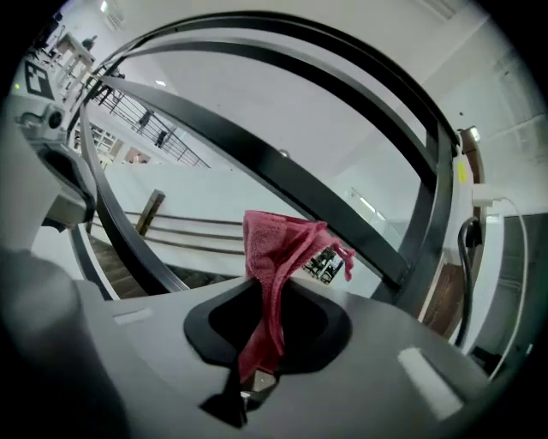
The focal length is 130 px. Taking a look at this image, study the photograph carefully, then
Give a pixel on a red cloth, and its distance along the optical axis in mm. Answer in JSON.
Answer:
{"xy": [276, 258], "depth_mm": 101}

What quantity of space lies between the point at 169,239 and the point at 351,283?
129.92 inches

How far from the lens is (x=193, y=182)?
1485 millimetres

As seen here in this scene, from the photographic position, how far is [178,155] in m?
4.70

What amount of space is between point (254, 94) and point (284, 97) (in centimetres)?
107.9

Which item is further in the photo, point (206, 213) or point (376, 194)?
point (376, 194)

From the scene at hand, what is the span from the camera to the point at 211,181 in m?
1.48

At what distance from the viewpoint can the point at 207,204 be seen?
1.45 metres

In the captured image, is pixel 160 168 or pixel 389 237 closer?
pixel 160 168

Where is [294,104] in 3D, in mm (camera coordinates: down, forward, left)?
(-2873, 2733, -560)

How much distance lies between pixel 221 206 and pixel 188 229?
1.720ft

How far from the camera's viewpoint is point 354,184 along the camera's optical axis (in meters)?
2.40

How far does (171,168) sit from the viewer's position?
151.5cm

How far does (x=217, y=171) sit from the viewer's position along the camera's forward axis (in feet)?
4.89

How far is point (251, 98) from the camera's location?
325.5cm

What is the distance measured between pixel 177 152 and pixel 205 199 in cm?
527.4

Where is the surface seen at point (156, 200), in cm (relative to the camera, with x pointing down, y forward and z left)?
(-19.8, 139.9, 159.4)

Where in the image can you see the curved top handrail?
(282, 44)

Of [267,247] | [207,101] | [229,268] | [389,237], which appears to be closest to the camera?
[267,247]
